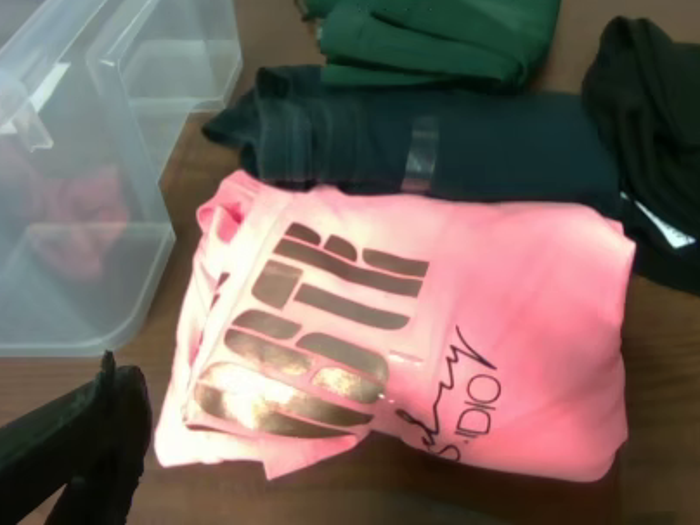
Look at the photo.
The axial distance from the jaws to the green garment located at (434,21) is 275 mm.
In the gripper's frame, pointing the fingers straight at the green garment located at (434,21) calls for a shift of 3 mm right and 35 mm up.
